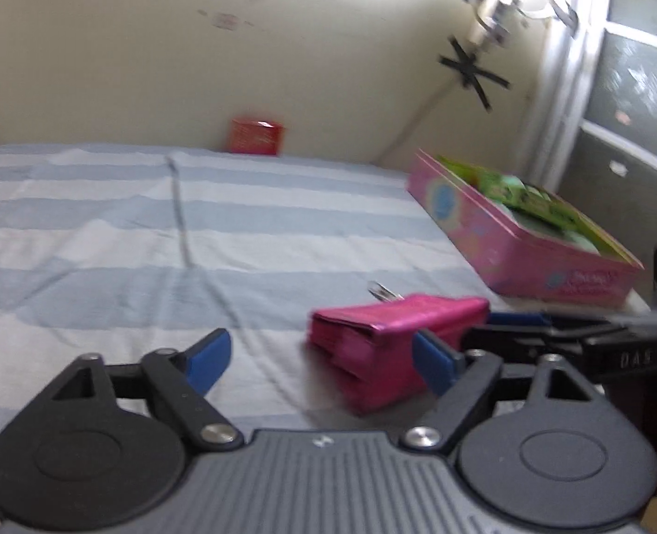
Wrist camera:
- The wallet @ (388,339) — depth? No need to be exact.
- I'd estimate 0.16 m.
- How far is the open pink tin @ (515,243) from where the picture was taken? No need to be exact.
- Estimated at 0.30 m.
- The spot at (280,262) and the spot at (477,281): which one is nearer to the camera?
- The spot at (280,262) is nearer.
